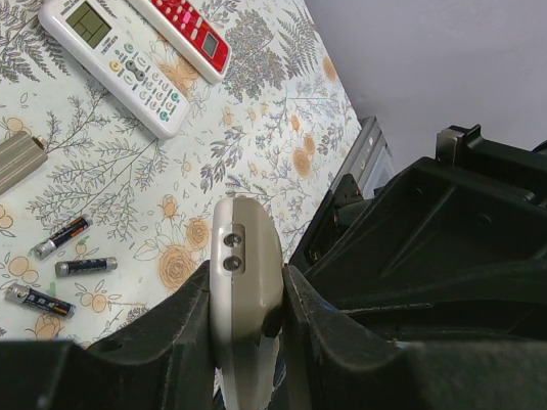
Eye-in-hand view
Given the spot at (96,332) and the spot at (450,267), return the one farther from the camera.
spot at (96,332)
From this vantage point, how far off is the spot at (391,167)? I need it in m. Leave out the unit.
0.815
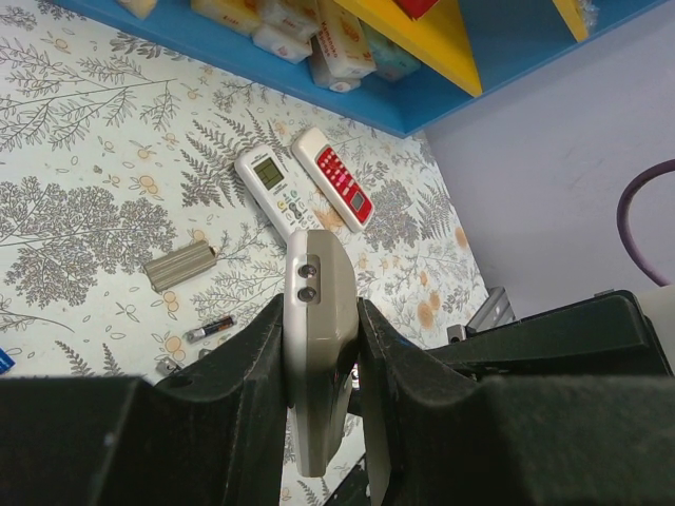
Given the spot at (278,455) and the spot at (669,242), return the one farther from the camera.
spot at (669,242)
From this vantage point, how far off is the spot at (109,72)? I need it in m. Leave out the unit.
0.333
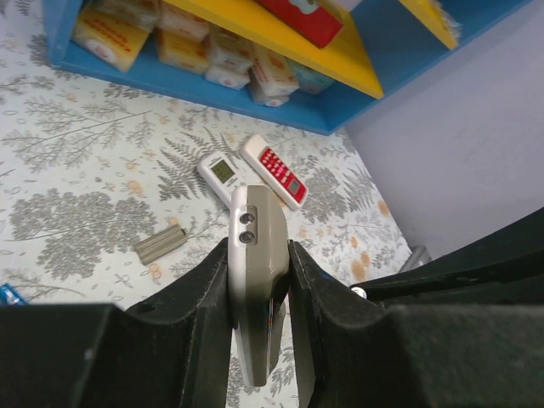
Given the spot at (147,80) and the spot at (292,163), return the one farther from the camera.
spot at (292,163)
From this vantage point, how far off is the spot at (423,206)? I need it in m. Leave out the unit.
0.768
